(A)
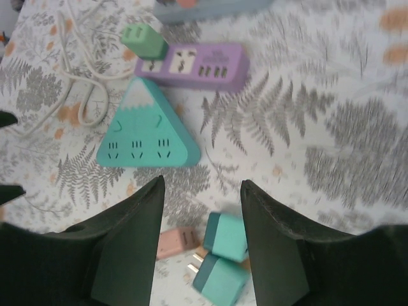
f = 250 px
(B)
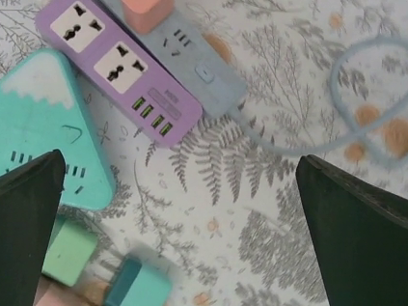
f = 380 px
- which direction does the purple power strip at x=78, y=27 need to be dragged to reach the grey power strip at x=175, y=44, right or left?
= right
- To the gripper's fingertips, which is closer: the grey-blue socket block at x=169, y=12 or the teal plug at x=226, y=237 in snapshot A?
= teal plug
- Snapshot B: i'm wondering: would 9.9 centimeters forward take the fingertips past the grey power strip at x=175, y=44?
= No
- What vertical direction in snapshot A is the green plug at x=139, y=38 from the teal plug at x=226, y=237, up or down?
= up
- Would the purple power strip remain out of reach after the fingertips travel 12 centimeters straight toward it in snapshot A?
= Yes
